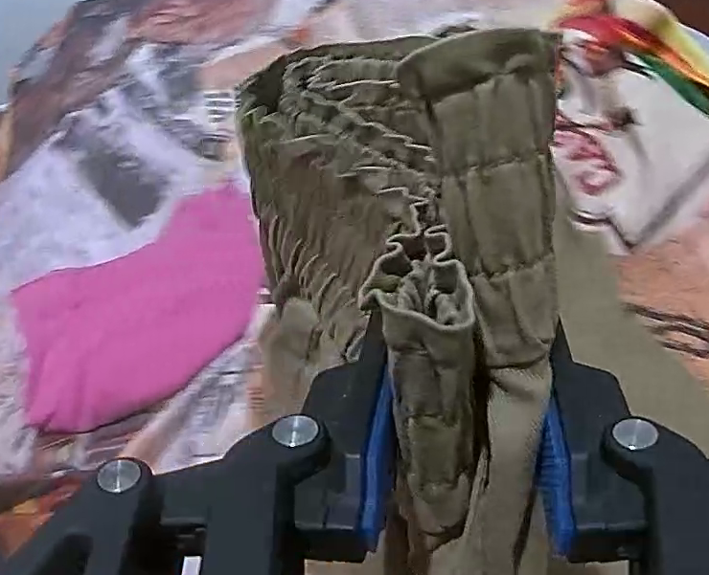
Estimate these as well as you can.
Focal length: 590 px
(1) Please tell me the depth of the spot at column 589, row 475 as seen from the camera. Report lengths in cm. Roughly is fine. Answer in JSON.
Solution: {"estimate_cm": 7}
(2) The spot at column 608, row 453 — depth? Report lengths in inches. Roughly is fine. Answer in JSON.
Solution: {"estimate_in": 3}
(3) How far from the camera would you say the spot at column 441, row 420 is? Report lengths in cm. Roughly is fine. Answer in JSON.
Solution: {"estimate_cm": 10}
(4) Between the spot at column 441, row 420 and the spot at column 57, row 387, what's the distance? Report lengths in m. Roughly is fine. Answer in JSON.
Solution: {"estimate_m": 0.42}
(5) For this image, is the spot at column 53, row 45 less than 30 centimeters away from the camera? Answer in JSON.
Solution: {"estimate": false}
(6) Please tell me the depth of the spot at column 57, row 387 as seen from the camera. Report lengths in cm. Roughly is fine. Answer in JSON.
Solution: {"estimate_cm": 43}
